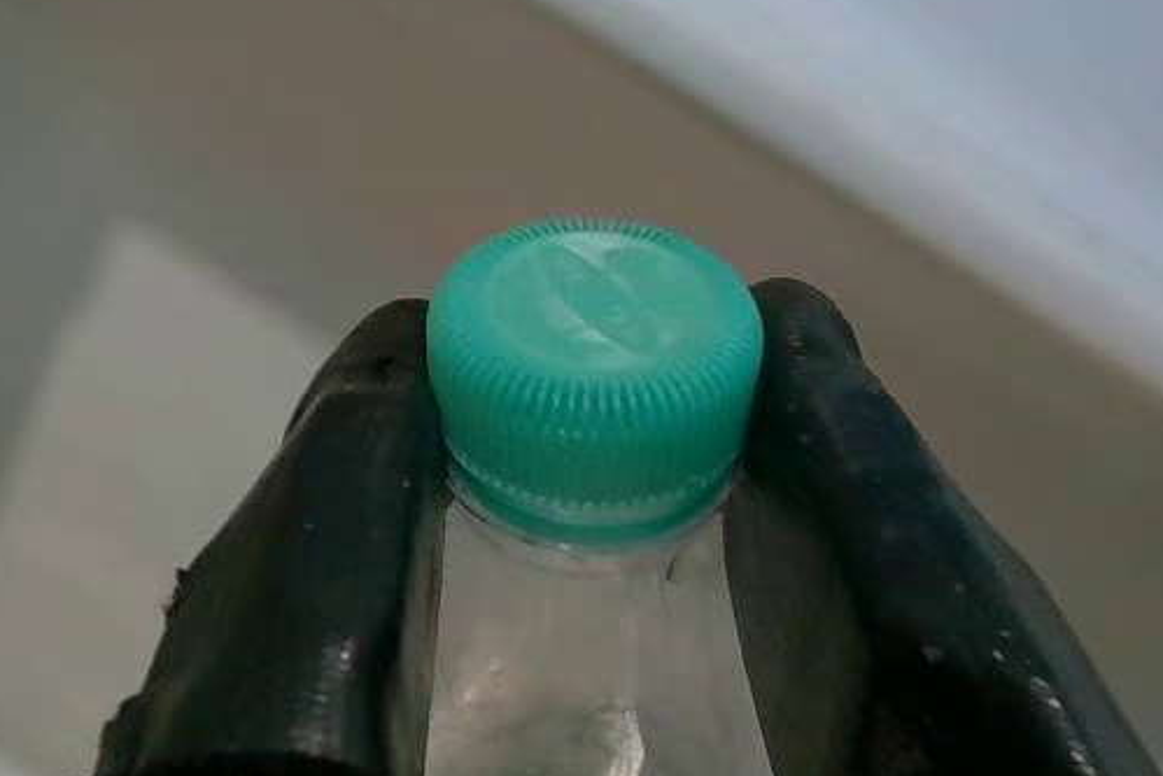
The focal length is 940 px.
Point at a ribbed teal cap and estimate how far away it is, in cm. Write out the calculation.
Location: (593, 343)
Edges: (432, 383), (753, 383)
Apparent span = 753 − 432 = 321 px
Physical span ≈ 2.7 cm
Distance = focal length × physical span ÷ apparent span = 940 × 2.7 ÷ 321 = 7.9 cm
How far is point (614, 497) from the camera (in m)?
0.078
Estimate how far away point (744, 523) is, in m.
0.082
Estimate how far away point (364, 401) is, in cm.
7.3
